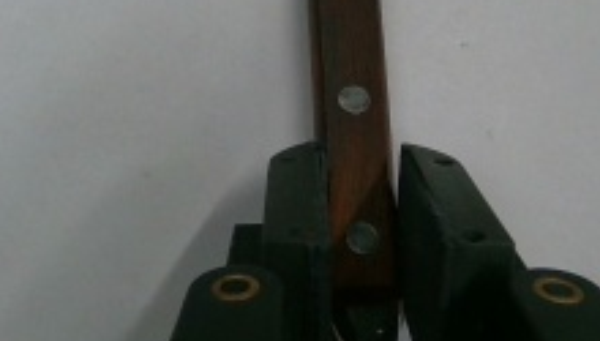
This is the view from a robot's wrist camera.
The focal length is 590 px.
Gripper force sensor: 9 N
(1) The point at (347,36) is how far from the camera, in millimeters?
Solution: 100
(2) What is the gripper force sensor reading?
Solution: 9 N
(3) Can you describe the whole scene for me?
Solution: A long, reddish-brown wooden piece with two round metal rivets, which looks like a handle, lies between the two dark jaws of a gripper. Behind it is a plain, pale surface with soft shadows. The gripper's jaws come in from the bottom of the view, and a brass-coloured ring shows on each side.
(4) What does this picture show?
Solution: It shows a dark two-jaw gripper around a brown wooden piece with two metal rivets, probably the handle of something.
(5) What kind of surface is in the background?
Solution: A plain, pale grey or whitish surface
